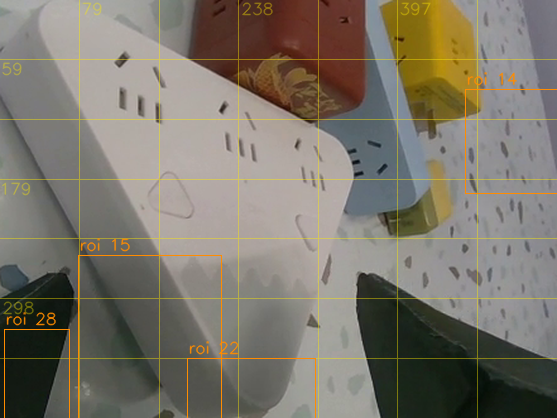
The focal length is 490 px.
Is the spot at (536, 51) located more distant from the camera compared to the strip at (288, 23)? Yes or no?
yes
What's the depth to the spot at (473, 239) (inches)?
16.4 in
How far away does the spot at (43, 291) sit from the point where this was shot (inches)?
4.9 in
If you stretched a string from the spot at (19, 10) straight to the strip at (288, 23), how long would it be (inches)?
3.6 in
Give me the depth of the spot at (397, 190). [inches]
10.2 in
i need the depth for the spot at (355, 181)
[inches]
10.6 in
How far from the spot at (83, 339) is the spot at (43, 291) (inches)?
1.5 in
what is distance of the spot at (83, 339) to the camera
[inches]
6.1 in
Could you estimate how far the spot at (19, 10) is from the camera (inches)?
6.1 in
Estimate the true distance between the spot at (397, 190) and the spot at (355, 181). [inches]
0.9 in
